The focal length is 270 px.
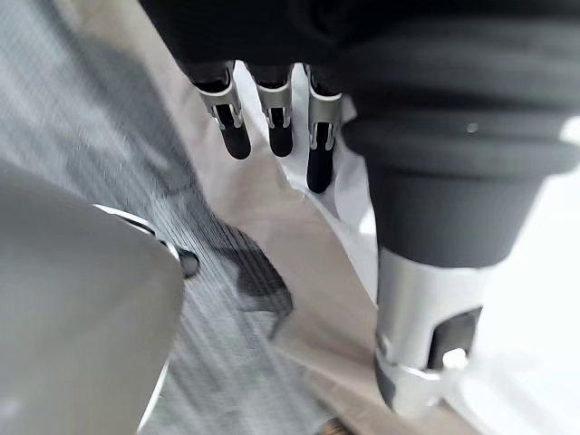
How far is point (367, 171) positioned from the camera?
0.205 ft

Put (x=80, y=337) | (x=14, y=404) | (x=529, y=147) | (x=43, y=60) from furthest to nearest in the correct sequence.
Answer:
(x=43, y=60)
(x=80, y=337)
(x=14, y=404)
(x=529, y=147)

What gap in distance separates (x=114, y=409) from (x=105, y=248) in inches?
3.55

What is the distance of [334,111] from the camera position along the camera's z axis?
0.431ft

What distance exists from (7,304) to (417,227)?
0.177 m

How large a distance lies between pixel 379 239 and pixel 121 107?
2.199 ft

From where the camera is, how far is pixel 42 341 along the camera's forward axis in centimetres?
13.0

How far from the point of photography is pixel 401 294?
68 millimetres

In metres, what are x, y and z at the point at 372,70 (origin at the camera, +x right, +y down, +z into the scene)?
(0.013, -0.027, 0.048)

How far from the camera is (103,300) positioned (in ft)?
0.519

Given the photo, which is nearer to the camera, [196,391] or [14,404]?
[14,404]

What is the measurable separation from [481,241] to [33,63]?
0.797 m

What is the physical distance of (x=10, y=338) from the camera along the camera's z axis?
122mm

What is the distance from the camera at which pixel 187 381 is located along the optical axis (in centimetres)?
63.9

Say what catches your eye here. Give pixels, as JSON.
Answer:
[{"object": "tan sheet", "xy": [264, 208]}]

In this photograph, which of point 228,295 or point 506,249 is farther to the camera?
point 228,295

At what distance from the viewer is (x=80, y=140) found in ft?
1.820

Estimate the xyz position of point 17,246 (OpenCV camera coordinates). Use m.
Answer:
(-0.140, 0.010, 0.136)
